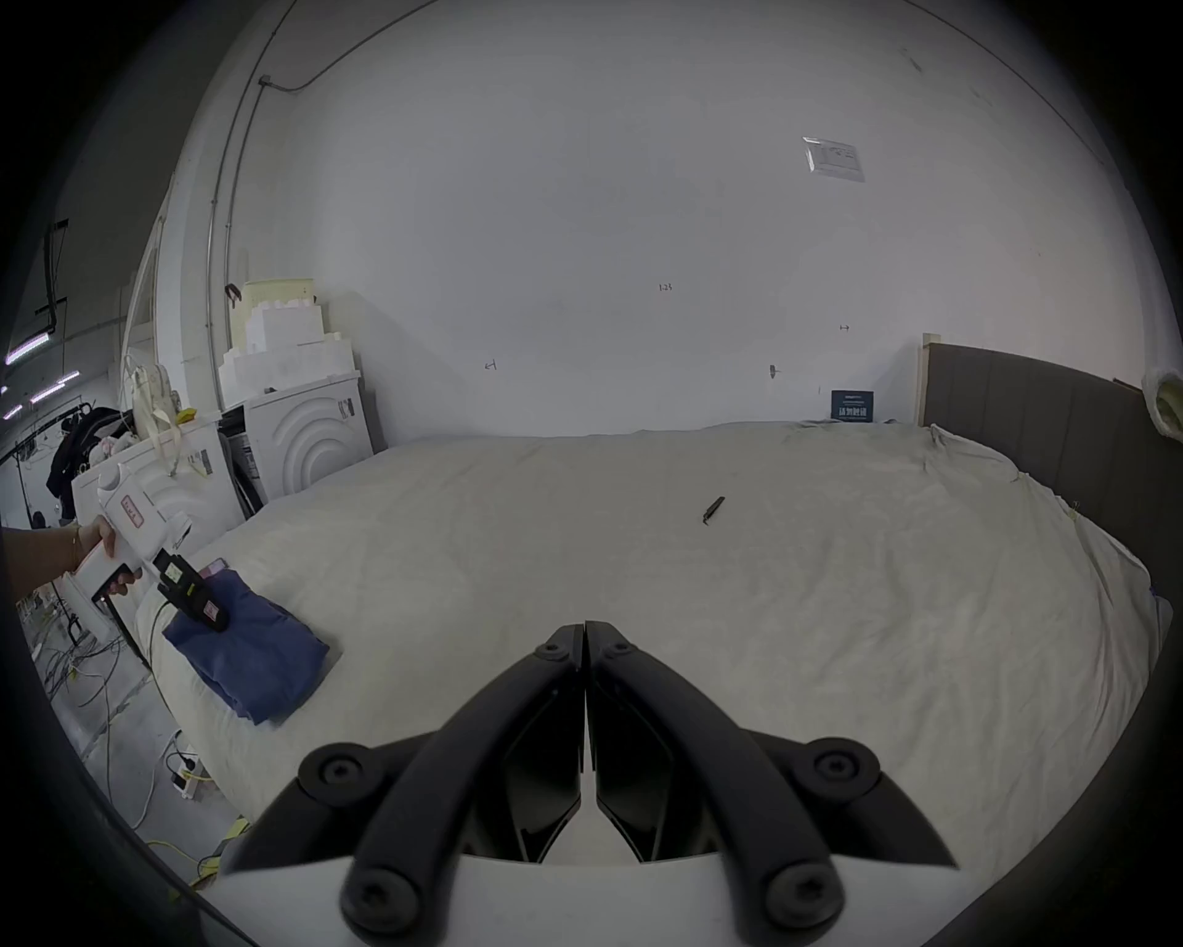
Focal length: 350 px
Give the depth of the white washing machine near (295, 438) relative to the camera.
0.926 metres.
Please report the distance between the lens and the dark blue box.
0.985 metres.
